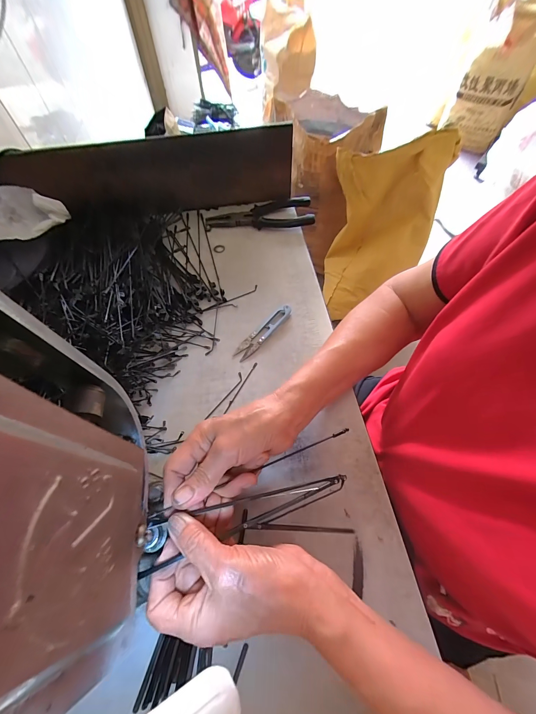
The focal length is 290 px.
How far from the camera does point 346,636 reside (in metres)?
0.176

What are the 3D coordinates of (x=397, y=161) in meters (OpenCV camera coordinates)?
(0.365, -0.552, 0.808)

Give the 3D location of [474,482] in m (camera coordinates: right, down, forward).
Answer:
(0.153, 0.093, 0.212)

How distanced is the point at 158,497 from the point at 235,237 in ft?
1.316

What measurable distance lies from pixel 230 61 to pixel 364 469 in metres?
2.450

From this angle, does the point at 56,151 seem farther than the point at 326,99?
No

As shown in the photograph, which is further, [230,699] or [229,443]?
[229,443]

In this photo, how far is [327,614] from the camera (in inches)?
7.18

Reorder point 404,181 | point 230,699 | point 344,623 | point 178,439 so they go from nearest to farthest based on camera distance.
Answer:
point 230,699, point 344,623, point 178,439, point 404,181

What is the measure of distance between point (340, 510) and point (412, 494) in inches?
2.72

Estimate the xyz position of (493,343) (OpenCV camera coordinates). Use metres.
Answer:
(0.161, -0.010, 0.204)

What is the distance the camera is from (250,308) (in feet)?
1.335

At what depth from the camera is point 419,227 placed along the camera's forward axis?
36.97 inches

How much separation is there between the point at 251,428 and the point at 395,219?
0.981 m

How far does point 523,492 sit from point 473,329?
0.372ft

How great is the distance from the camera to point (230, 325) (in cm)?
39.3

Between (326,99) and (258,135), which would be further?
(326,99)

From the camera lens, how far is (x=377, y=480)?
297 millimetres

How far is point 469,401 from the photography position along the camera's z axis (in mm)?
220

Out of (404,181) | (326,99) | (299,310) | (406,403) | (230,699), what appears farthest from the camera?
(326,99)

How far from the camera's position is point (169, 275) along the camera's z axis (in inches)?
17.00

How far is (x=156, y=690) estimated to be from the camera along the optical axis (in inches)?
8.77

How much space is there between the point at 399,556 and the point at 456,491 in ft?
0.295
